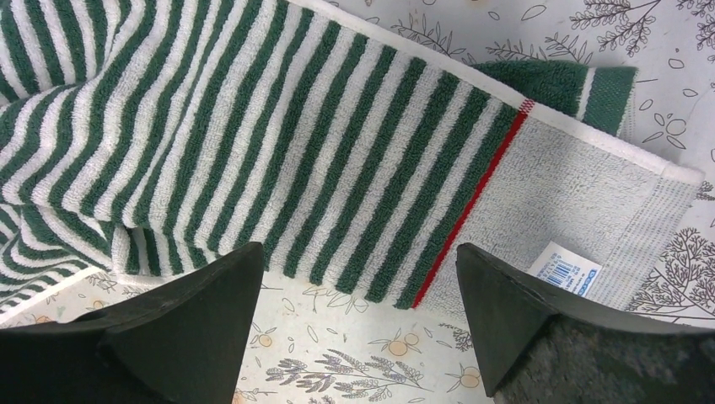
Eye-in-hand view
If someone looks at a mirrored copy of this photo, which side, left or right, should they search for the striped towel seen at (219, 124)? Right.
If the image were flipped top to bottom before planning, on which side, left or right, would the striped towel seen at (219, 124) appear? Left.
